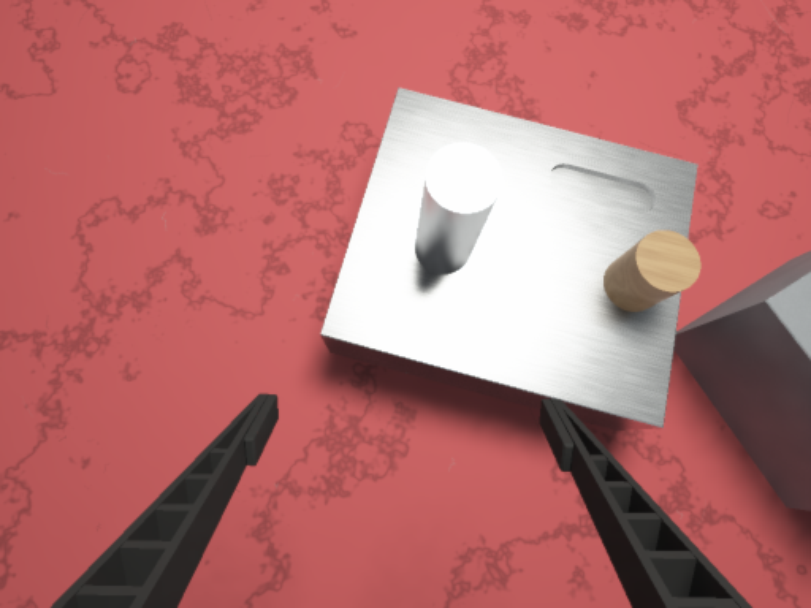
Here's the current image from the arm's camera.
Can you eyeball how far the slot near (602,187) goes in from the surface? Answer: 0.4 cm
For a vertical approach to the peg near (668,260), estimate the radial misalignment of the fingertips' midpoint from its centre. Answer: 12.3 cm
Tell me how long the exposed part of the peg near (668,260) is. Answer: 3.3 cm
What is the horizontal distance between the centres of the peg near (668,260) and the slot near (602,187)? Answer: 4.9 cm
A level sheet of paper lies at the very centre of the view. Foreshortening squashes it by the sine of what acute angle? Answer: 75 deg
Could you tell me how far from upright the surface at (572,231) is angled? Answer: 90 deg
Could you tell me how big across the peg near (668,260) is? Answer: 2.6 cm
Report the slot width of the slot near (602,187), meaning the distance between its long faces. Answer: 1.5 cm
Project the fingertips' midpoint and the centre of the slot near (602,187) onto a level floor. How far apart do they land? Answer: 14.7 cm
